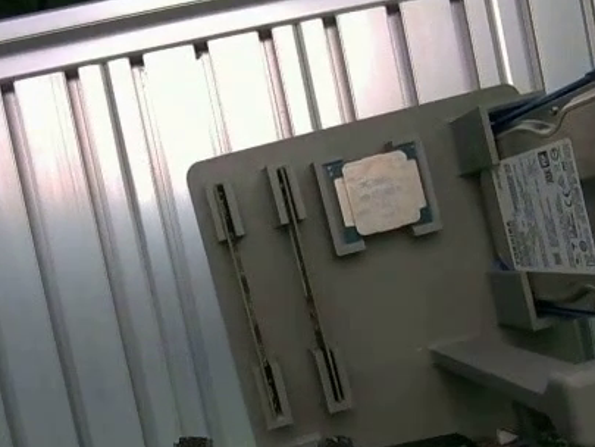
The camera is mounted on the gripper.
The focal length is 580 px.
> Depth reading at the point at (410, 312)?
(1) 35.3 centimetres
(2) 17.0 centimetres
1
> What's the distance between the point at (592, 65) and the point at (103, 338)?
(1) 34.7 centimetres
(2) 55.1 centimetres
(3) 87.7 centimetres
1
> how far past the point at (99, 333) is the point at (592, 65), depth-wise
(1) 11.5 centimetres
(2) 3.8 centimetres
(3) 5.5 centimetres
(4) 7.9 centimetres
3
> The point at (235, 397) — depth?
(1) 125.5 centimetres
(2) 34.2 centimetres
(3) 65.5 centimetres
2
